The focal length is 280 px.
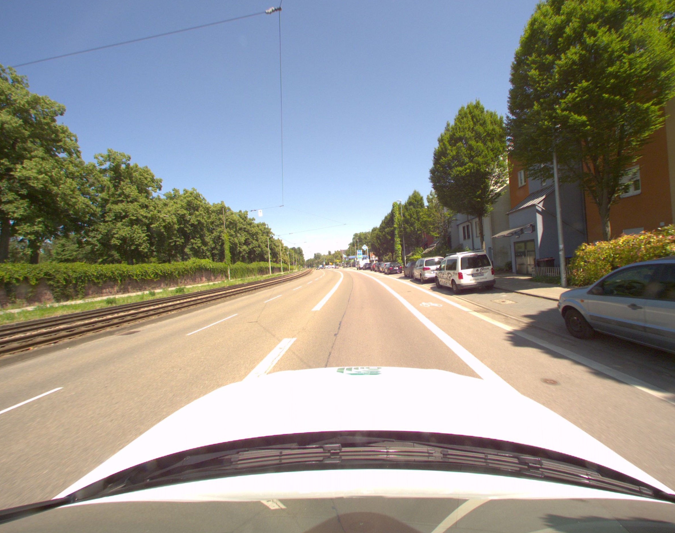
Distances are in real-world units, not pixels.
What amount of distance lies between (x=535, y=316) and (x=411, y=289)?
8362mm

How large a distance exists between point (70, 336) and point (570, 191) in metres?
22.1

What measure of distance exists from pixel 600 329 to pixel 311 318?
6479 mm

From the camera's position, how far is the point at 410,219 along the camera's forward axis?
38316 millimetres

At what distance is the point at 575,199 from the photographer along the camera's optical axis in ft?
46.5

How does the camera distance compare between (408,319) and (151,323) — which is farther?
(151,323)

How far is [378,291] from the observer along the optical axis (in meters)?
14.6

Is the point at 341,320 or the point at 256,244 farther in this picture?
the point at 256,244

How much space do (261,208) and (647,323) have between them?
20.2m

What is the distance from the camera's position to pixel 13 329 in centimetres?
1200

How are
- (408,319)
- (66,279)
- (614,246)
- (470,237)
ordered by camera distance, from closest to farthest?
1. (408,319)
2. (614,246)
3. (66,279)
4. (470,237)

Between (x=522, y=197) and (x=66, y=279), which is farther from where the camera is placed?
(x=66, y=279)

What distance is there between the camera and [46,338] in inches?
375

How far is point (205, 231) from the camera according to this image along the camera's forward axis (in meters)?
48.0

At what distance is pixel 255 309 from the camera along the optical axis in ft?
37.7

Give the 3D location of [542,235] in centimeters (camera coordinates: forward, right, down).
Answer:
(1439, 1122, -166)

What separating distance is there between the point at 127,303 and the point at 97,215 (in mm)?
19553

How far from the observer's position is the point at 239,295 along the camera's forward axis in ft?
64.0

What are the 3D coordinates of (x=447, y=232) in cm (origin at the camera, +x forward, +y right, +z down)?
(2783, 1141, -342)

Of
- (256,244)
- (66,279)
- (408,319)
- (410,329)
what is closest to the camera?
(410,329)

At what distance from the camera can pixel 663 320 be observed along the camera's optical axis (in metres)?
3.46

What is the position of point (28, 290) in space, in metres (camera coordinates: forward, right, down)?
(19.74, -20.24, 1.56)

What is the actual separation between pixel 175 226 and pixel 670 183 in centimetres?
4286
